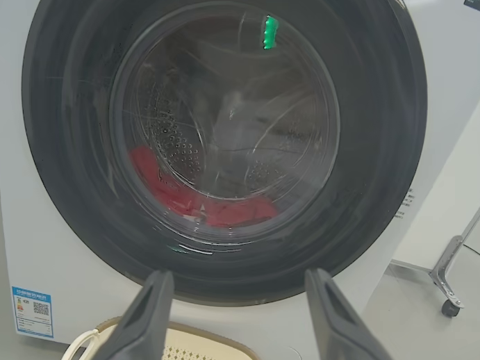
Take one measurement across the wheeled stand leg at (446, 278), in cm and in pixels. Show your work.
True size ≈ 22.4 cm
Edge pixels: (446, 246), (446, 315)
Size in the image = 315 - 246 = 69 px
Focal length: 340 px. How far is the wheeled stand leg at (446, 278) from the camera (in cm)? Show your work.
Depth = focal length · true size / size in the image = 340 · 22.4 / 69 = 110.4 cm
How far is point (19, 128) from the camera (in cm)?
41.2
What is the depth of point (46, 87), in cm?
36.6
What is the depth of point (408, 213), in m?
0.448
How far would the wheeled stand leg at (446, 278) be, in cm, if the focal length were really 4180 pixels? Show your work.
Depth = focal length · true size / size in the image = 4180 · 22.4 / 69 = 1357.0 cm
